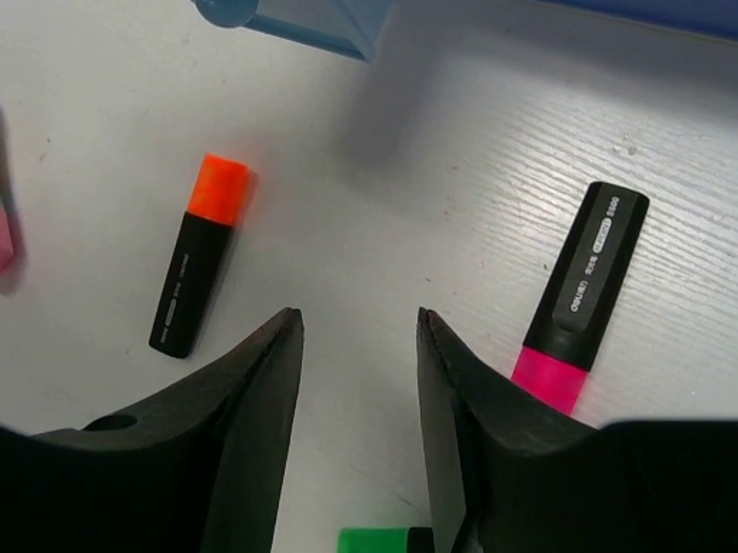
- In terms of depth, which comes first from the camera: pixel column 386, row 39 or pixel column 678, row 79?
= pixel column 678, row 79
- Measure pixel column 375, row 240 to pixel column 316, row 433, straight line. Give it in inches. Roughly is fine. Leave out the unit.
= 4
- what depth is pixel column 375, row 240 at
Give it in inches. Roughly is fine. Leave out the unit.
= 10
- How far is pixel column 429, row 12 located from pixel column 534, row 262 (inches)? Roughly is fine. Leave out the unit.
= 5
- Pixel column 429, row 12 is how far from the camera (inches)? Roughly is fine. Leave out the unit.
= 10
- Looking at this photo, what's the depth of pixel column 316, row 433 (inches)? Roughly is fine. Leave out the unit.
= 10
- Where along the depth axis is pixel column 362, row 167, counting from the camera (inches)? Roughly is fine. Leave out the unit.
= 11
